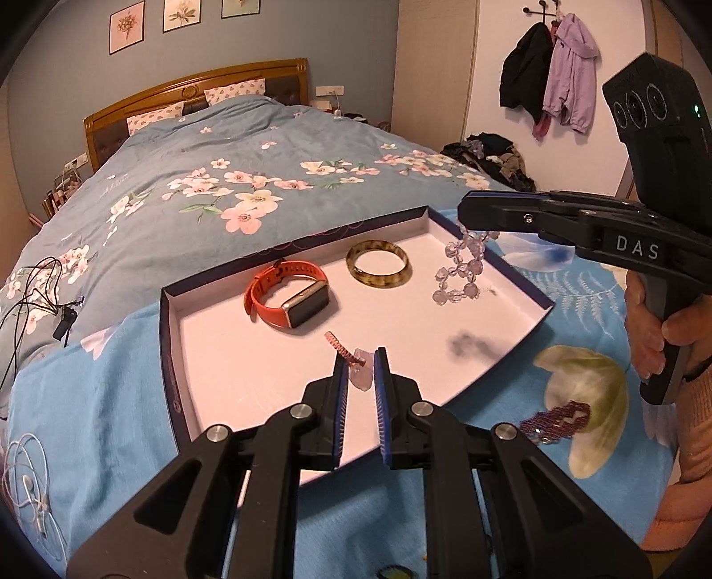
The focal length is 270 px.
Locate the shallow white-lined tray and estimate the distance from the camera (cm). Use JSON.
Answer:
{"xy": [512, 320], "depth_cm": 22.5}

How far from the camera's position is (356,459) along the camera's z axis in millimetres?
118

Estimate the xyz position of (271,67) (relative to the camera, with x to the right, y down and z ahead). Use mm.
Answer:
(-649, -1623, 1459)

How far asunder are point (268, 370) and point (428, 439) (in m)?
0.142

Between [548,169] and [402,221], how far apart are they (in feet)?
5.105

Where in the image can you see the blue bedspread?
[111, 401]

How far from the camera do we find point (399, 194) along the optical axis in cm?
58.2

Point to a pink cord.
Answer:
(354, 360)

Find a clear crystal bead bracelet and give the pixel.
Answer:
[460,273]

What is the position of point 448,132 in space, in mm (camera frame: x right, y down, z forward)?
(692, -1201, 1808)

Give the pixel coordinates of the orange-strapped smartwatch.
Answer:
(288, 298)

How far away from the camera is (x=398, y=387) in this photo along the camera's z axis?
0.094 m

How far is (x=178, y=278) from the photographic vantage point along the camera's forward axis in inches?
13.31

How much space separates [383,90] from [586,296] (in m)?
2.574

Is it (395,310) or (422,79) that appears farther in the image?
(422,79)

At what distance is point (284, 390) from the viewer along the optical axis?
172 millimetres

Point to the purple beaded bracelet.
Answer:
(558, 417)

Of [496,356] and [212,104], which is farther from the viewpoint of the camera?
[212,104]

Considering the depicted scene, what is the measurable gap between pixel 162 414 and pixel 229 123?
160.0cm

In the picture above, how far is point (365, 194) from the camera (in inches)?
21.89

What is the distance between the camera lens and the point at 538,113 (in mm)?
1036

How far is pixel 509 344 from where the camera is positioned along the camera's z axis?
206mm

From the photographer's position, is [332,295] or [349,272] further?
[349,272]
